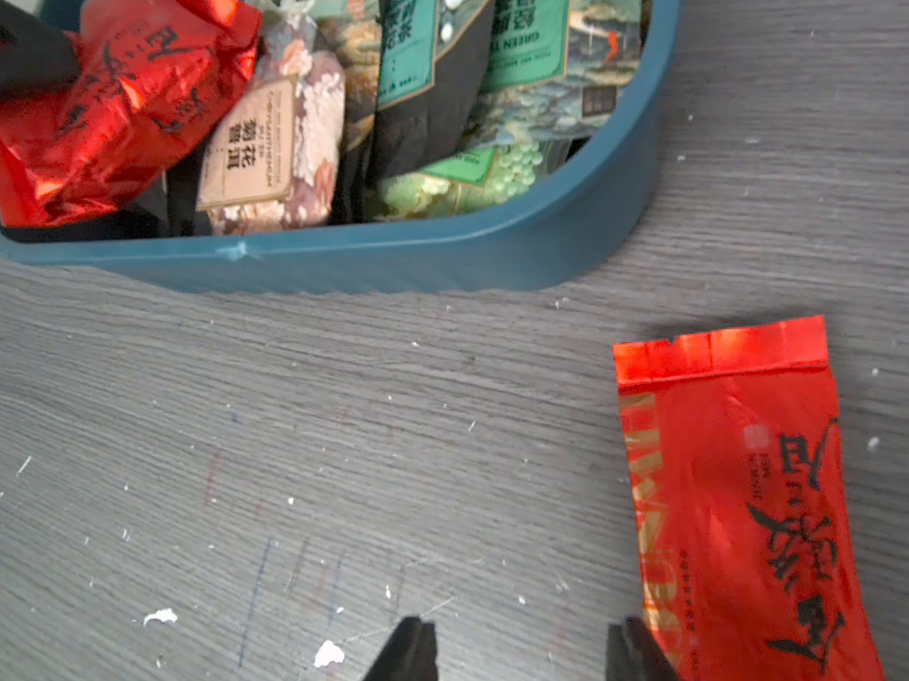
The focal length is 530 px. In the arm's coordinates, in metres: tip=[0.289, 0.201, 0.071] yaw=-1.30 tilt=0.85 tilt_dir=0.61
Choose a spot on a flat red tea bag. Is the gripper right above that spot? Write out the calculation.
Flat red tea bag: pixel (753, 518)
Spot straight below the gripper: (610, 603)
Error right in the image ≈ 0.039 m
Error up in the image ≈ 0.021 m
Image right, in the arm's axes = (cos(yaw), sin(yaw)) = (cos(-1.30), sin(-1.30)) = (0.267, -0.964)
Image up, in the arm's axes = (-sin(yaw), cos(yaw)) = (0.964, 0.267)
Move = error right * image right + error up * image up = 0.039 * (0.267, -0.964) + 0.021 * (0.964, 0.267) = (0.031, -0.032) m
New position = tip + move = (0.289, 0.201) + (0.031, -0.032) = (0.320, 0.169) m
Length of the move = sqrt(0.031^2 + (-0.032)^2) = 0.045 m
Lined up (within 0.02 m)? 0.045 >= 0.02, so no
